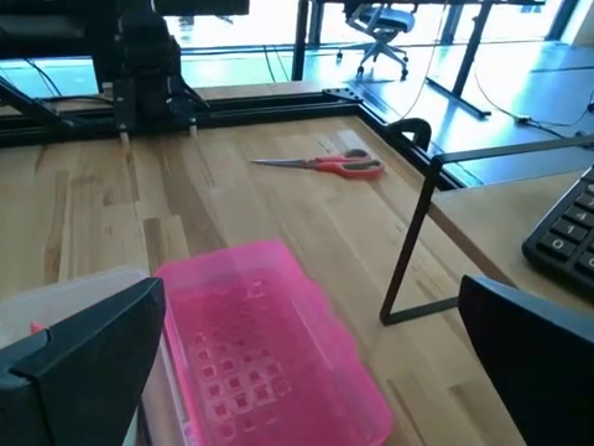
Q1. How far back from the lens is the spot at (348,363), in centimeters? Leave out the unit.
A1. 34.3

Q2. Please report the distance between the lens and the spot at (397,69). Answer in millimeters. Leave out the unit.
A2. 3802

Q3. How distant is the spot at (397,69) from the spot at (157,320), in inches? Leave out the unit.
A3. 161.4

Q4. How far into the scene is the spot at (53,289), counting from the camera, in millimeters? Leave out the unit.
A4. 335

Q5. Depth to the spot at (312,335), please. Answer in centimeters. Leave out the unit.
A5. 36.5

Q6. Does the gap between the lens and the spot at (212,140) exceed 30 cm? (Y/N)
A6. Y

